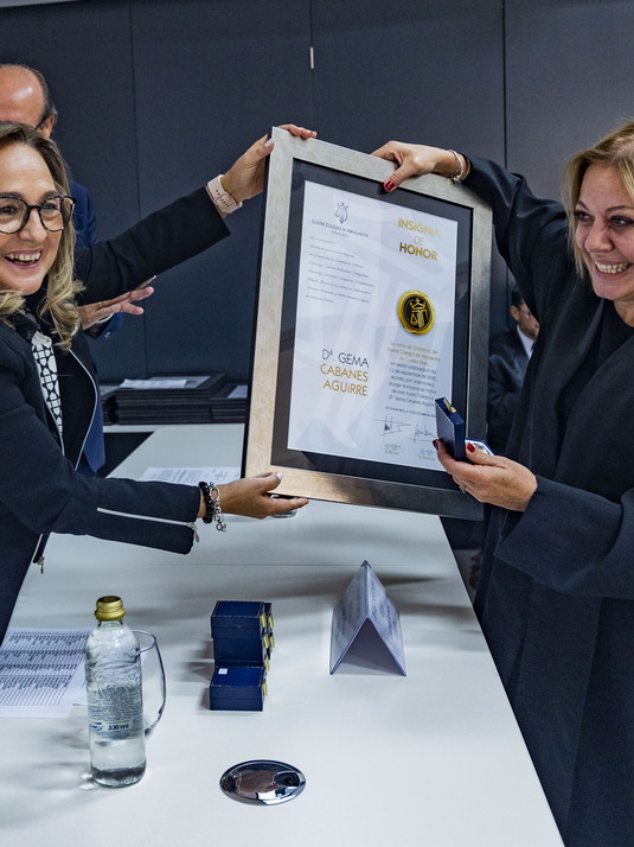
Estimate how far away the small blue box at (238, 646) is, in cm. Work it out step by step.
Endpoints: (213, 646), (271, 649)
Physical span ≈ 9.0 cm
Span in the image = √((271 − 213)² + (649 − 646)²) = 58 px
Focal length ≈ 930 px
Distance = focal length × physical span / span in the image = 930 × 9.0 / 58 = 144.3 cm
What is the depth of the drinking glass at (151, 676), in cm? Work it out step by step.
Endpoints: (139, 630), (150, 732)
Physical span ≈ 14.3 cm
Span in the image = √((150 − 139)² + (732 − 630)²) = 103 px
Distance = focal length × physical span / span in the image = 930 × 14.3 / 103 = 129.1 cm
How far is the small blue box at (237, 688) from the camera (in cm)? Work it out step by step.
Endpoints: (209, 688), (266, 688)
Physical span ≈ 8.2 cm
Span in the image = 266 − 209 = 57 px
Distance = focal length × physical span / span in the image = 930 × 8.2 / 57 = 133.8 cm
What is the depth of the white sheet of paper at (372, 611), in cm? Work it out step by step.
Endpoints: (366, 560), (366, 669)
Physical span ≈ 17.3 cm
Span in the image = 669 − 560 = 109 px
Distance = focal length × physical span / span in the image = 930 × 17.3 / 109 = 147.6 cm
